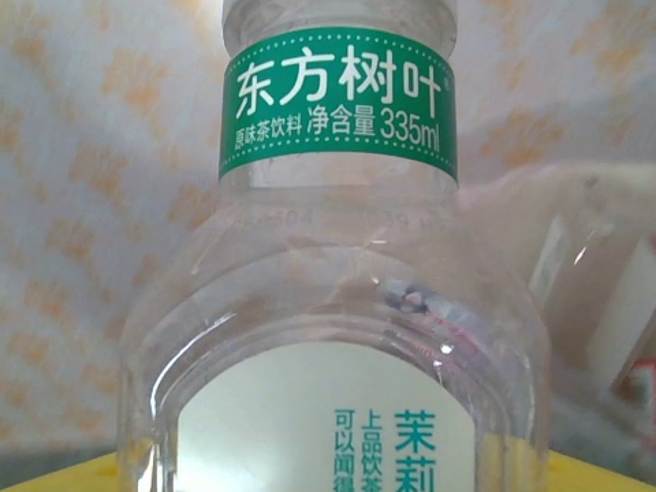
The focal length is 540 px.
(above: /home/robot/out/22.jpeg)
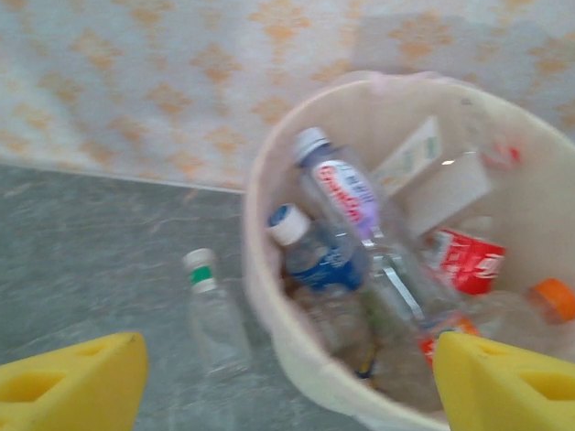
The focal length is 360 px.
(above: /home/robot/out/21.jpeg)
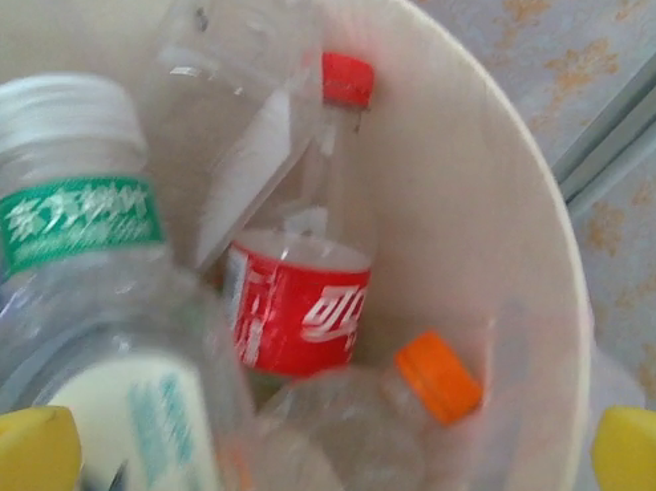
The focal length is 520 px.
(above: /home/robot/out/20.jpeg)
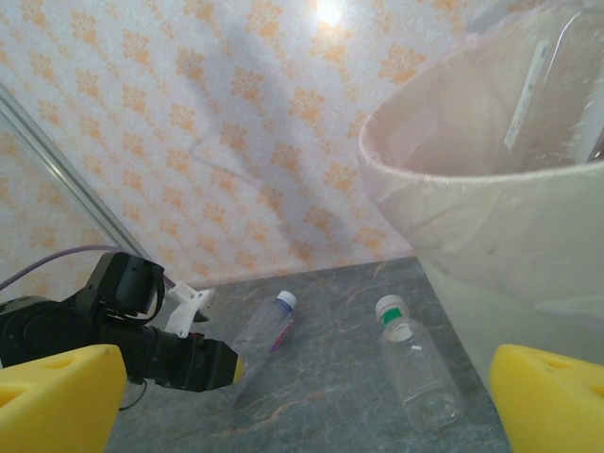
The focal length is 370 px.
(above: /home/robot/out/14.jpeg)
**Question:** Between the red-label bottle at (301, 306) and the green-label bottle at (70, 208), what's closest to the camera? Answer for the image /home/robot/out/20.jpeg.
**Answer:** The green-label bottle, I think.

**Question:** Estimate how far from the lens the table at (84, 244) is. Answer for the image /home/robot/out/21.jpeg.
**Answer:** Looks like 0.525 m.

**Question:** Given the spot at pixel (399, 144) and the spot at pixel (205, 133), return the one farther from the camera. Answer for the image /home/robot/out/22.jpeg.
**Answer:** The farther one is the spot at pixel (205, 133).

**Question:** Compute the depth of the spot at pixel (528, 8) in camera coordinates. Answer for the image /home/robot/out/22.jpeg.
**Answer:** 0.369 m.

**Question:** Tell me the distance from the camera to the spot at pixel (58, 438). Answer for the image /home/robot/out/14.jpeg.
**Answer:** 0.070 m or so.

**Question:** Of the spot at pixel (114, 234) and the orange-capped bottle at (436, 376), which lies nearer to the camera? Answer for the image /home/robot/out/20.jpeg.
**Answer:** Looks like the spot at pixel (114, 234).

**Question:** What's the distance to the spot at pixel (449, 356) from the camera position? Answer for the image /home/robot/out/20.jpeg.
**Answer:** About 0.174 m from the camera.

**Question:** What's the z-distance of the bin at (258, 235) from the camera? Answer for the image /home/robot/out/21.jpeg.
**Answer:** Looks like 0.217 m.

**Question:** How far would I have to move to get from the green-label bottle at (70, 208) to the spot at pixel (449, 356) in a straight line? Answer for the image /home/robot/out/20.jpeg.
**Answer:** Around 0.123 m.

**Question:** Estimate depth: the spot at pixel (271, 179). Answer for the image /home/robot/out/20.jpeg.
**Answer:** 0.196 m, roughly.

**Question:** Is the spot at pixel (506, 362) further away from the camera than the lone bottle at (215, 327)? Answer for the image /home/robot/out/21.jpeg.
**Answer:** No

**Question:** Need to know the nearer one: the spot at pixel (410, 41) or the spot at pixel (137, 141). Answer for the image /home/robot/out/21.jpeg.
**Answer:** Pretty sure it's the spot at pixel (410, 41).

